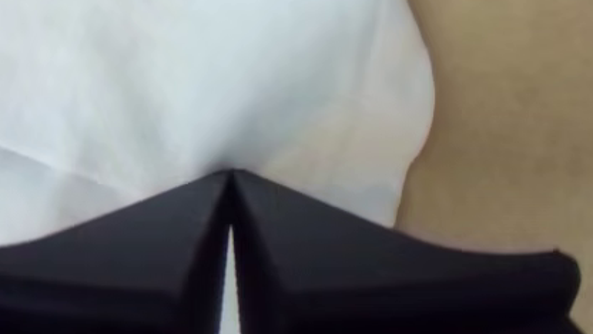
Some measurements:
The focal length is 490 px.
what depth is pixel [204, 9] at
[A] 17 cm
[B] 26 cm
[C] 11 cm
[D] 7 cm
Answer: [C] 11 cm
what depth is pixel [50, 24] at
[A] 10 cm
[B] 16 cm
Answer: [A] 10 cm
what depth is pixel [372, 70] at
[A] 11 cm
[B] 5 cm
Answer: [A] 11 cm
what depth is pixel [110, 152] at
[A] 11 cm
[B] 18 cm
Answer: [A] 11 cm
what depth is pixel [73, 84] at
[A] 10 cm
[B] 21 cm
[C] 15 cm
Answer: [A] 10 cm
